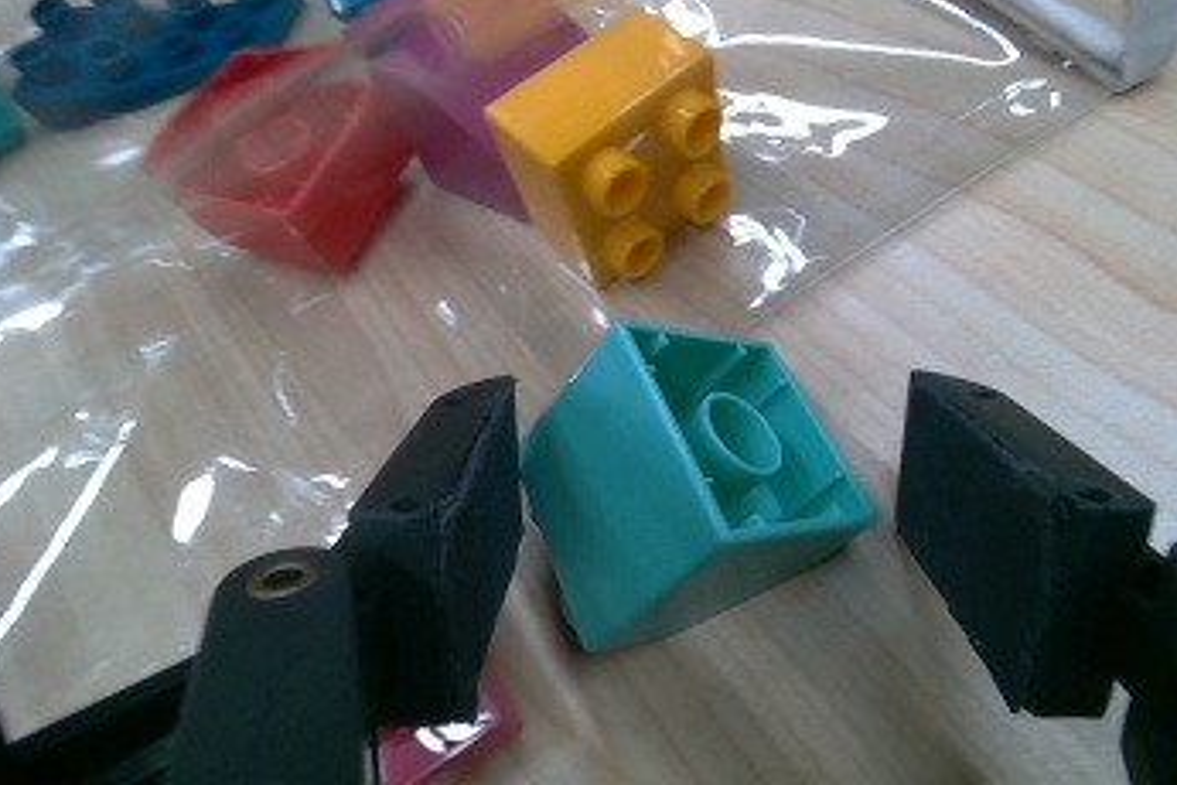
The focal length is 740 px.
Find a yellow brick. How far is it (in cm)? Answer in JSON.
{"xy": [605, 127], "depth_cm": 10.8}
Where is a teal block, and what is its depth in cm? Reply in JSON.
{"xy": [694, 496], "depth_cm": 8.0}
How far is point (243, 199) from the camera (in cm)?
13.3
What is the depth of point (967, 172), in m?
0.134
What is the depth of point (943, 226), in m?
0.129
